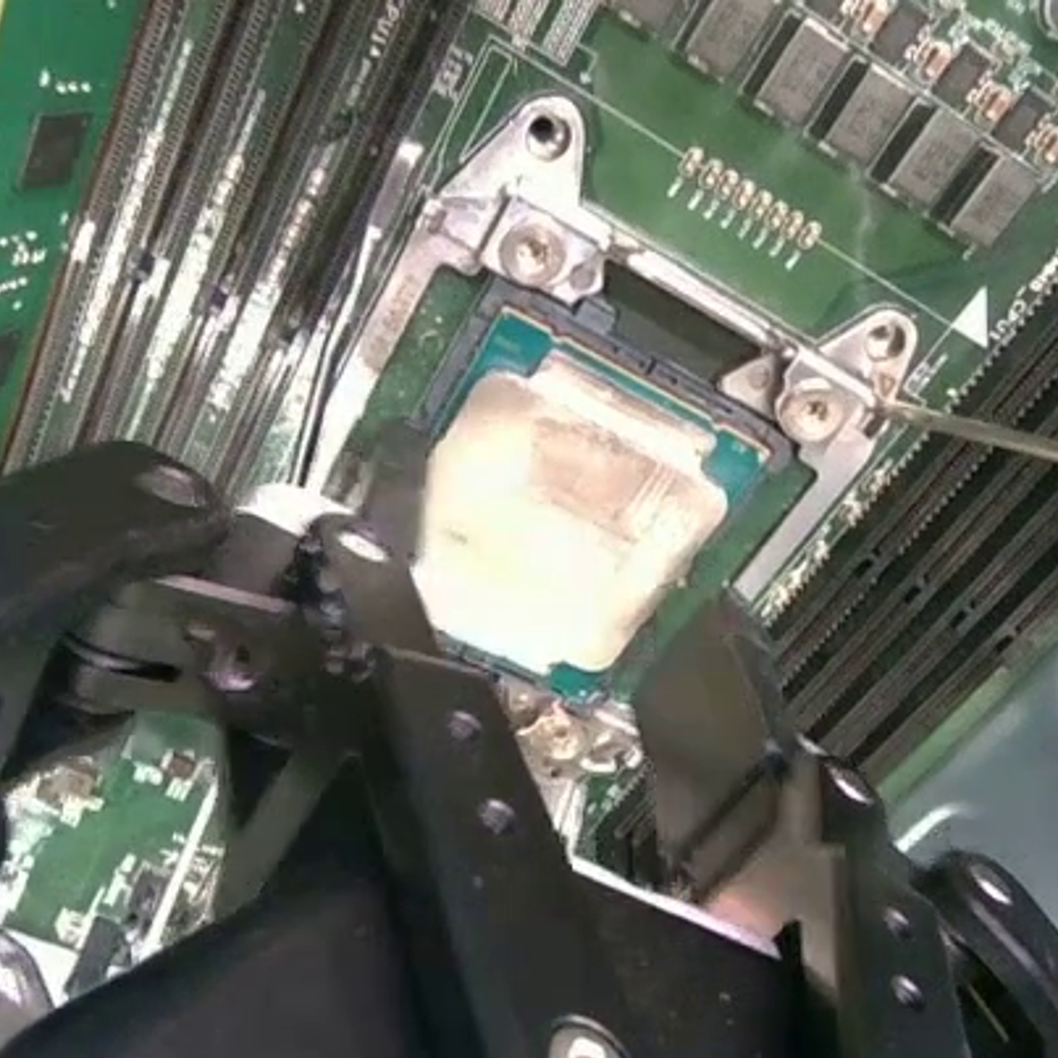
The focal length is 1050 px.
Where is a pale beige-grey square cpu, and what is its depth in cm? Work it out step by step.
Location: (578, 500)
Endpoints: (433, 451), (671, 584)
Apparent size = sqrt((671 - 433)**2 + (584 - 451)**2) = 273 px
Physical size ~ 4.2 cm
Depth = focal length * physical size / apparent size = 1050 * 4.2 / 273 = 16.2 cm
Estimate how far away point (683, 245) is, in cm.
14.1
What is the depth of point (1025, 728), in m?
0.180
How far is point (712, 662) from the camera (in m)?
0.142
